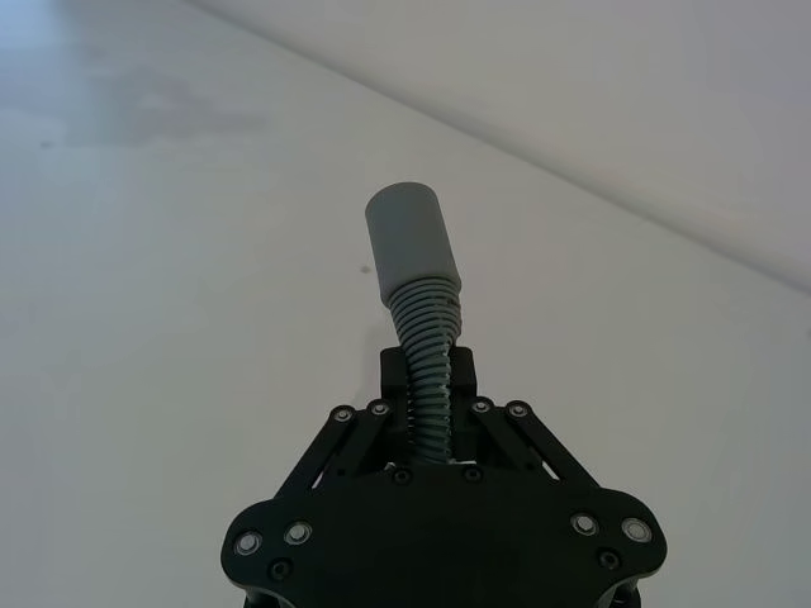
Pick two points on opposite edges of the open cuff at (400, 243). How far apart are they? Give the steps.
True size ≈ 2.7 cm
Endpoints: (371, 249), (447, 234)
Apparent size = sqrt((447 - 371)^2 + (249 - 234)^2) = 77 px
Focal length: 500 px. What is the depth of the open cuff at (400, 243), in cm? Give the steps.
Depth = focal length * true size / apparent size = 500 * 2.7 / 77 = 17.5 cm
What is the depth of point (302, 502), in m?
0.109
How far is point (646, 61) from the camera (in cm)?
27.4
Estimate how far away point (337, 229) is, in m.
0.302
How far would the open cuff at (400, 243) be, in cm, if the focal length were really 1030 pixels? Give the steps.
Depth = focal length * true size / apparent size = 1030 * 2.7 / 77 = 36.1 cm
